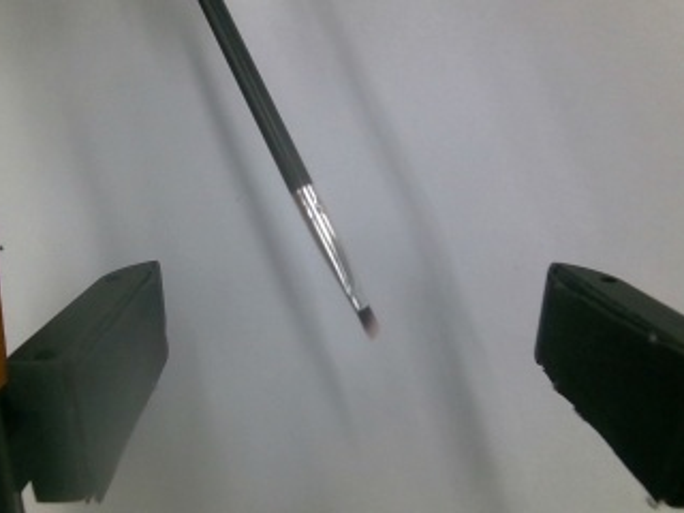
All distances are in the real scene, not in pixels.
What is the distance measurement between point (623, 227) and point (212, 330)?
5.61 inches

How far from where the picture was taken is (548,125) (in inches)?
6.51

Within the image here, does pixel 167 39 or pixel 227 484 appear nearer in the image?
pixel 227 484

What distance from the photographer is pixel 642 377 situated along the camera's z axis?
2.82 inches

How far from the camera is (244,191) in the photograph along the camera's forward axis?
16.5 cm

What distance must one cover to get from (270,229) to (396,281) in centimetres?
4.7

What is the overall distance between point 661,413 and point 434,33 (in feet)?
0.48

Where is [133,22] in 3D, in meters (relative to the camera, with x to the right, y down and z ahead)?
(-0.082, -0.092, 0.175)

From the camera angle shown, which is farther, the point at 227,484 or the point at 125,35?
the point at 125,35

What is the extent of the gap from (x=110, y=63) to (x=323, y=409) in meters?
0.15

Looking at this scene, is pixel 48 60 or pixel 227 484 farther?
pixel 48 60

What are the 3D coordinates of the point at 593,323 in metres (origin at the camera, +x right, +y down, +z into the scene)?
(0.042, 0.011, 0.081)

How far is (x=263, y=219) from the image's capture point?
164mm

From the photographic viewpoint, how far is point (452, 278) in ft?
0.52

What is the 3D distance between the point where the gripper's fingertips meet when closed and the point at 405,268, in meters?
0.05

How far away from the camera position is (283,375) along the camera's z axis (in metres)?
0.16

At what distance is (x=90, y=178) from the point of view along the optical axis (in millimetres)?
167

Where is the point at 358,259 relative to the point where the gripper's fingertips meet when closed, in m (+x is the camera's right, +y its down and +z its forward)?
(0.005, -0.005, 0.048)

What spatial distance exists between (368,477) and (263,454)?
0.04 metres

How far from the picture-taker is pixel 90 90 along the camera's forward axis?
172 millimetres

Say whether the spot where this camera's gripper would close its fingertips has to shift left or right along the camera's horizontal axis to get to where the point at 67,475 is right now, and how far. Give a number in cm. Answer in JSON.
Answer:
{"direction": "left", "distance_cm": 4.0}

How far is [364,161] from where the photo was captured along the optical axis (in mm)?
165

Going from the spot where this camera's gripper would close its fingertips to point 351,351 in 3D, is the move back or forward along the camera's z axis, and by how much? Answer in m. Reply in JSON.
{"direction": "forward", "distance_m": 0.044}

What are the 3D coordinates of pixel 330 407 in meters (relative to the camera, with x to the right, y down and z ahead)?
(-0.004, 0.050, 0.155)

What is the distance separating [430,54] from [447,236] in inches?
2.63
